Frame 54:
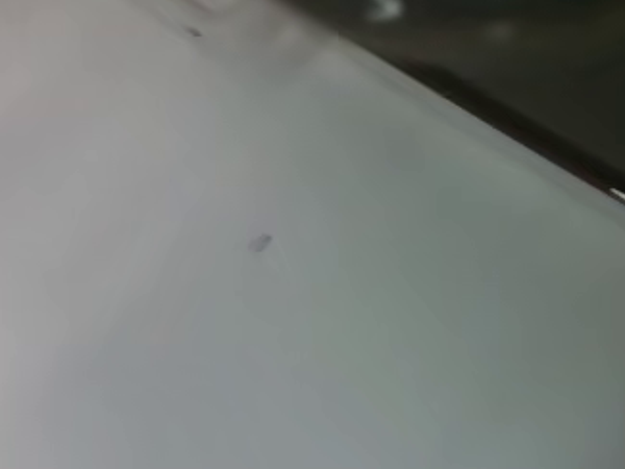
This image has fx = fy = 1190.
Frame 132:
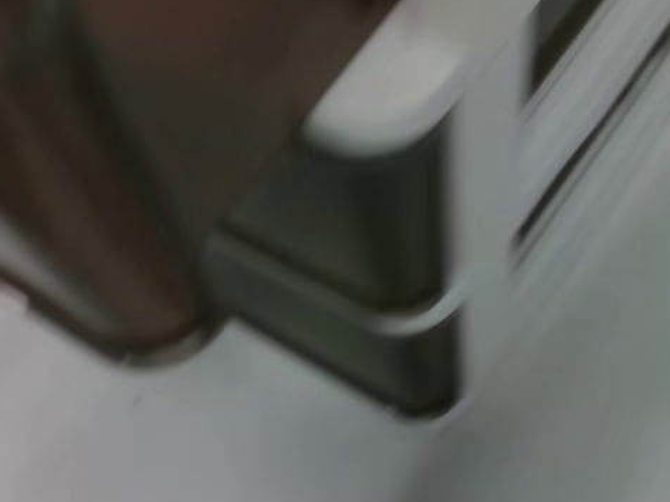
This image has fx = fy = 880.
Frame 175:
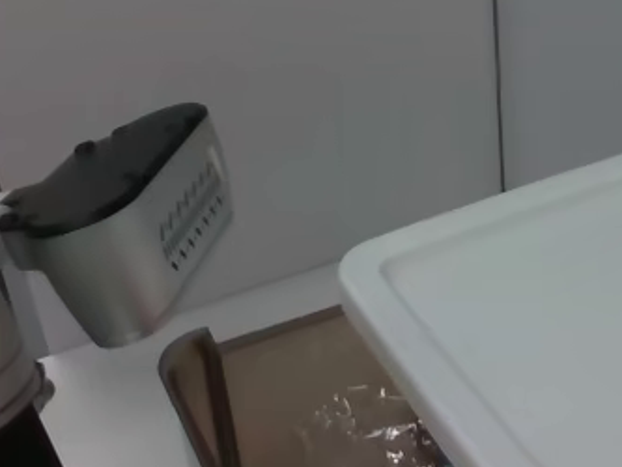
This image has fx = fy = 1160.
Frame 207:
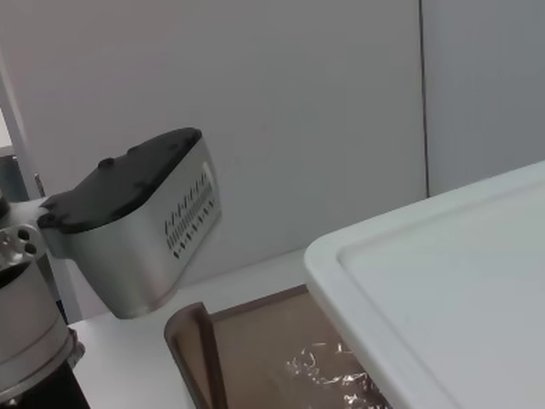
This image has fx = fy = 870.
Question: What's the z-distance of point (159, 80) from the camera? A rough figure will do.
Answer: 81 cm

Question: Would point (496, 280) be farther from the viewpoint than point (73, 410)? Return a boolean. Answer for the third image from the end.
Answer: false

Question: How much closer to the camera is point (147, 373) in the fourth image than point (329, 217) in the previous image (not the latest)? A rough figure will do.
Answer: 22 cm

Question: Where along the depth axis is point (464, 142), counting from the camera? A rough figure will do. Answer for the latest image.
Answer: 94 cm

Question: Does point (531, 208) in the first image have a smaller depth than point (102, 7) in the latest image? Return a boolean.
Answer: true

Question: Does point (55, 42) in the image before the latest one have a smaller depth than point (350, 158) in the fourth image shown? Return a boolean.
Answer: true

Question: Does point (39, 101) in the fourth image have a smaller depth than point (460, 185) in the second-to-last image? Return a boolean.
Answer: true

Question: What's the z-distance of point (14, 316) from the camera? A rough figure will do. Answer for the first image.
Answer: 29 cm

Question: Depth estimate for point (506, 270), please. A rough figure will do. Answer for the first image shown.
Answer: 26 cm

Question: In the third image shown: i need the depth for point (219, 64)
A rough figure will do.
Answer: 85 cm

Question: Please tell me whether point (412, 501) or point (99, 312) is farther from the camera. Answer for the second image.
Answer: point (412, 501)

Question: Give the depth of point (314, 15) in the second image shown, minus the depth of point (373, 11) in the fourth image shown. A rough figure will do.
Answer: -71 cm

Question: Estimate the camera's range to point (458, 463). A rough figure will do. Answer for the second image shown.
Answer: 35 cm

